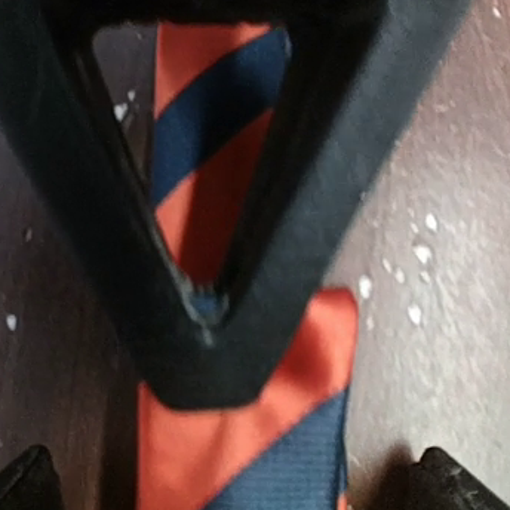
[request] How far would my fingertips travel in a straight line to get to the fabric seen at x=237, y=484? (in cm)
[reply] 2.5 centimetres.
